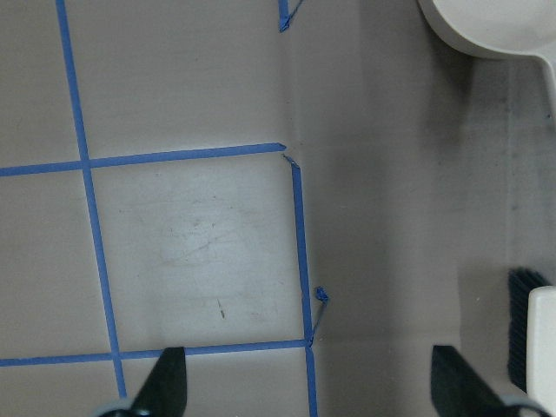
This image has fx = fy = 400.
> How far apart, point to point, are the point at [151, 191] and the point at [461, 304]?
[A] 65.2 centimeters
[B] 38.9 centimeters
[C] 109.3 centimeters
[B] 38.9 centimeters
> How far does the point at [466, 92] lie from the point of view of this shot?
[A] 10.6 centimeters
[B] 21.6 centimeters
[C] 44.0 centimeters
[C] 44.0 centimeters
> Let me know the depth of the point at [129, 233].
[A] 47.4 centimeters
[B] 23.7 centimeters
[A] 47.4 centimeters
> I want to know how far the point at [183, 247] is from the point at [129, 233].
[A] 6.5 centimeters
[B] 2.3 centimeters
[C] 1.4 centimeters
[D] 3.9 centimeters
[A] 6.5 centimeters
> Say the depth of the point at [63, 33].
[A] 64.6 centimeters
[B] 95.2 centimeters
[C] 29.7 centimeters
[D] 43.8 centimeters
[D] 43.8 centimeters
